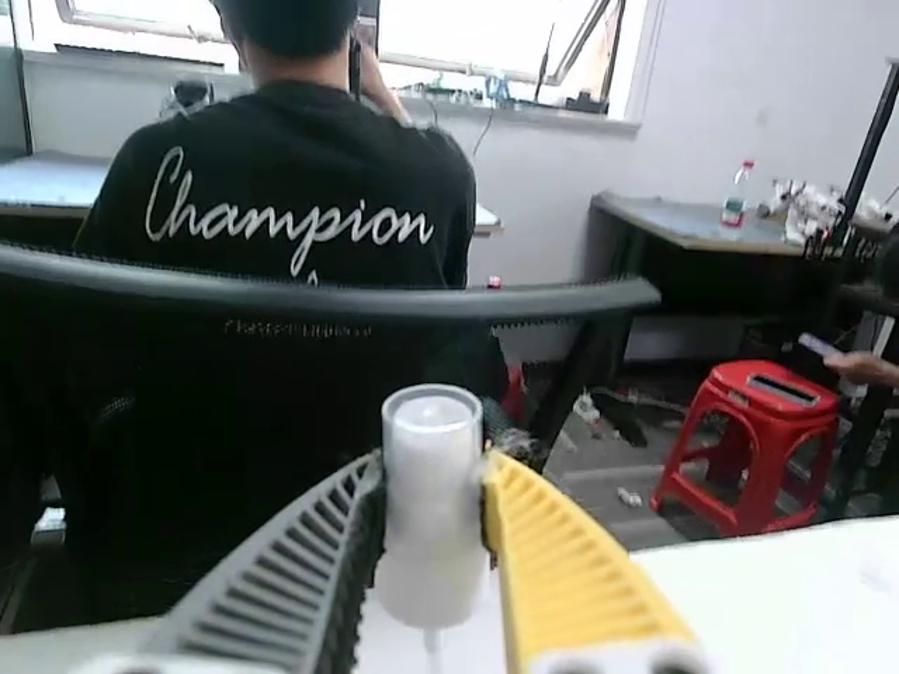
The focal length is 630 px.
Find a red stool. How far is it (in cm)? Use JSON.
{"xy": [759, 423], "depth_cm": 152.4}
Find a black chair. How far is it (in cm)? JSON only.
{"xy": [283, 301], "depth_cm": 37.7}
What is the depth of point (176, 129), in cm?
55.0
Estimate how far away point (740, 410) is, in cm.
156.1
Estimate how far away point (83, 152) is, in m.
1.69
